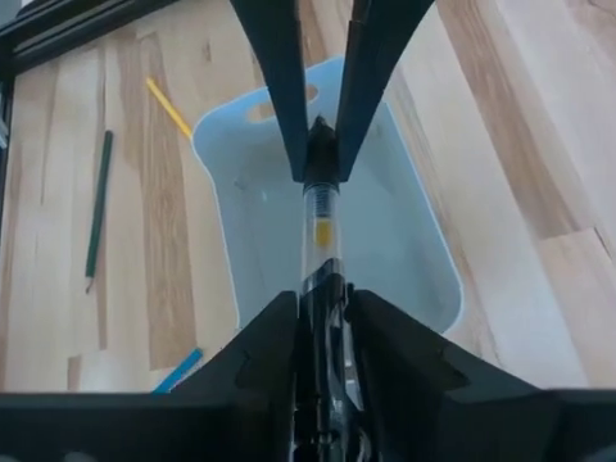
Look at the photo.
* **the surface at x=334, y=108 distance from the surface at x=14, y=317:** 37.4 cm
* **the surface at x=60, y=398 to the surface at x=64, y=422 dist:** 0.2 cm
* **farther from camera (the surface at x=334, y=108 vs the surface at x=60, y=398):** the surface at x=334, y=108
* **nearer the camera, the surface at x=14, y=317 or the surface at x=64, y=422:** the surface at x=64, y=422
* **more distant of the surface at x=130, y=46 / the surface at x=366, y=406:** the surface at x=130, y=46
